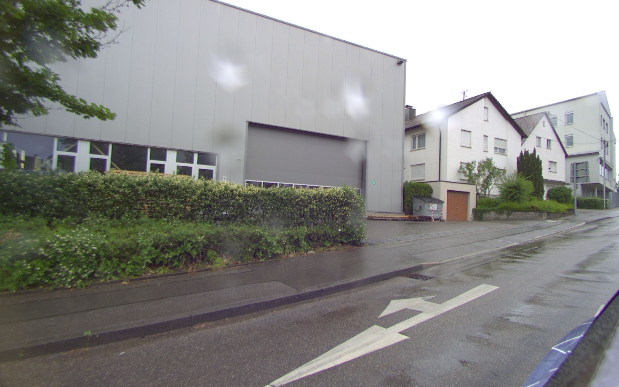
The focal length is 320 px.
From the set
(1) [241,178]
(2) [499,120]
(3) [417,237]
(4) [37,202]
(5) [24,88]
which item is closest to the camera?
(5) [24,88]

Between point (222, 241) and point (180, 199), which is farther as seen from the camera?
point (180, 199)

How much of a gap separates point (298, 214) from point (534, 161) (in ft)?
93.4

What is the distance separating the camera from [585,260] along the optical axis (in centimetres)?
782

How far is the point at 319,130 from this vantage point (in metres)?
19.4

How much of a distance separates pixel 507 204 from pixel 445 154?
6.28 m

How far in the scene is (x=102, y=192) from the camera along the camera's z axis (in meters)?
6.68

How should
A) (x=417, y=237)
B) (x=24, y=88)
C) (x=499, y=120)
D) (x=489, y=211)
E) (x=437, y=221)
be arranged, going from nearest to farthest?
1. (x=24, y=88)
2. (x=417, y=237)
3. (x=437, y=221)
4. (x=489, y=211)
5. (x=499, y=120)

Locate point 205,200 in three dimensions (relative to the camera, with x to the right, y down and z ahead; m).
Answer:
(-2.29, 0.23, 7.35)

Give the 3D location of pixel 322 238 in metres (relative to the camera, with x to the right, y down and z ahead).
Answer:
(0.43, 1.18, 8.08)

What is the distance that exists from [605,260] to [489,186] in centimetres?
1872

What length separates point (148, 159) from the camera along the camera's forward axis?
611 inches

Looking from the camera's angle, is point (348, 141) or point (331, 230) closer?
point (331, 230)

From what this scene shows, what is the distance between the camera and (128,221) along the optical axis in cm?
671

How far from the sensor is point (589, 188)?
157 ft

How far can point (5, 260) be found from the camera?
460 centimetres

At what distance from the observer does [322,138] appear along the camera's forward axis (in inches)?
788

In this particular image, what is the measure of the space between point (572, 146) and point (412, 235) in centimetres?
5224

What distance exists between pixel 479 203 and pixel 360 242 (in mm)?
19589

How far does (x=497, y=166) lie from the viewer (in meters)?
24.8

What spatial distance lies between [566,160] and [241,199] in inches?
1952

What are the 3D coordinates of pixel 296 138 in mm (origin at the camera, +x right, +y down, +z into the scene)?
(-544, -2990, 19237)

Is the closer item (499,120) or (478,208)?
(478,208)
